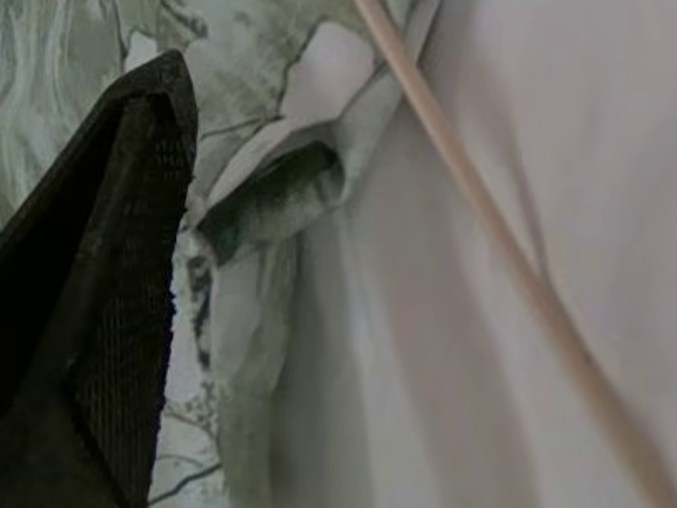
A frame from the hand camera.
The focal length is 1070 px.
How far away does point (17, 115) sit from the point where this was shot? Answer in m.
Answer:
Estimated at 0.368 m.
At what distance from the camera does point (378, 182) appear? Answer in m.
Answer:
That's 0.208 m.
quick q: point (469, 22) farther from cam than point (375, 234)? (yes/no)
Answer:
no
